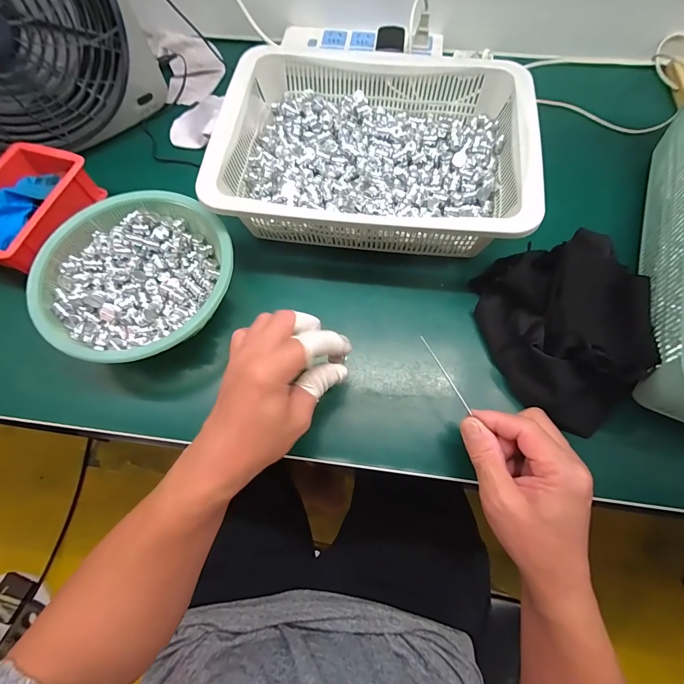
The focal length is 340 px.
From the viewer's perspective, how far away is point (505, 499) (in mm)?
248

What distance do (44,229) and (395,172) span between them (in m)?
0.397

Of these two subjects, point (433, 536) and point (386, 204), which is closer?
point (386, 204)

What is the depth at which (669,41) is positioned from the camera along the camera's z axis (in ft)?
1.602

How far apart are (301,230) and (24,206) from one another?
30.8 cm

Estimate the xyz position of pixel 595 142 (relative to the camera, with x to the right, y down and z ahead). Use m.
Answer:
(0.347, -0.273, 0.473)

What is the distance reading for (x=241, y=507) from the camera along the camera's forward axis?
53.8 cm

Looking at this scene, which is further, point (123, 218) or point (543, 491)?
point (123, 218)

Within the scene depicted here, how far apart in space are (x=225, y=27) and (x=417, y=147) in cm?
41.6

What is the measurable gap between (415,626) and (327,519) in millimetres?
455

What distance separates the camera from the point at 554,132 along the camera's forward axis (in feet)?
1.620

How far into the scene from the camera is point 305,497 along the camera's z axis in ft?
2.783

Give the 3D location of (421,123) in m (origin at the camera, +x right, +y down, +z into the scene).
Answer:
(0.099, -0.270, 0.426)

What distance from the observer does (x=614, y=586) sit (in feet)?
3.436

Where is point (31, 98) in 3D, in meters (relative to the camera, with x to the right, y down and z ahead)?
(-0.366, -0.287, 0.406)

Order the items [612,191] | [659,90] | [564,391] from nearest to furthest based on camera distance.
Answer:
[564,391], [612,191], [659,90]

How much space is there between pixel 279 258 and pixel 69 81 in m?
0.333

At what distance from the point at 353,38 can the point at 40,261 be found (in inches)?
20.44

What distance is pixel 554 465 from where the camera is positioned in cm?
24.2

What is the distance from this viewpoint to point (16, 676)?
230mm

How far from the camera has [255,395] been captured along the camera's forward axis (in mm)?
234

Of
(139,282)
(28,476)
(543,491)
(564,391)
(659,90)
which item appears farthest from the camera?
(28,476)

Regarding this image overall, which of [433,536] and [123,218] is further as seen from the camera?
[433,536]
